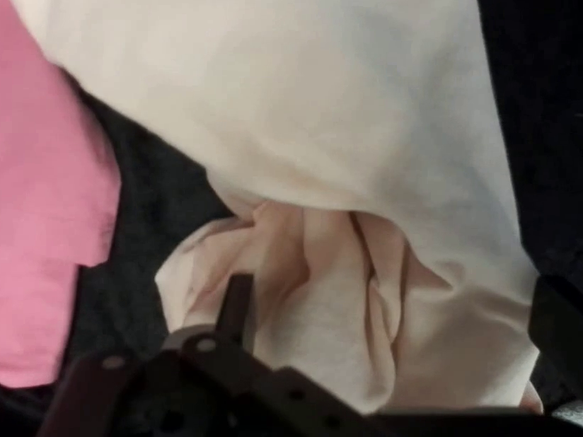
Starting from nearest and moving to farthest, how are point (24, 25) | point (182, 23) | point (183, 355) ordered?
point (183, 355) → point (182, 23) → point (24, 25)

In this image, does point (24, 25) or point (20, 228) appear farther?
point (20, 228)

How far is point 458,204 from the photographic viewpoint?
0.471ft

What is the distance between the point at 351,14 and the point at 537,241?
0.130 m

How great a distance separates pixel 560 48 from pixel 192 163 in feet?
0.453

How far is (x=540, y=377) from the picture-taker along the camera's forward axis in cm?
23.6

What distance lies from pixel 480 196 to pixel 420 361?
57 millimetres

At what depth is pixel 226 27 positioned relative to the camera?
0.135 m

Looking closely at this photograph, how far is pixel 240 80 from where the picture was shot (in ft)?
0.451

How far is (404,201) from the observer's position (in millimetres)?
144

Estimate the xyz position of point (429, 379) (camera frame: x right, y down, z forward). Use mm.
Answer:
(44, 51, 165)

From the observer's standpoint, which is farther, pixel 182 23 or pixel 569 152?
pixel 569 152

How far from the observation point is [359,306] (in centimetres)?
16.2

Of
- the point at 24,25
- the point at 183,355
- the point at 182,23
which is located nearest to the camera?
the point at 183,355

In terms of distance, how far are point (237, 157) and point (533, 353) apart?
11.0cm

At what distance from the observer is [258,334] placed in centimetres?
16.3

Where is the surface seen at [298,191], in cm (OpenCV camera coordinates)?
(0.2, -0.8, 14.8)

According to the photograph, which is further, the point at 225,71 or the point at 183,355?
the point at 225,71

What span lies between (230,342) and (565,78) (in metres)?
0.151

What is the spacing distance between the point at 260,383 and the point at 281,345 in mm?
69

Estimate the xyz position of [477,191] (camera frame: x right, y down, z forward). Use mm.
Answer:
(52, -8, 143)

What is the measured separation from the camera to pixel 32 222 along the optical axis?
194 millimetres

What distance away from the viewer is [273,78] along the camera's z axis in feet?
0.450
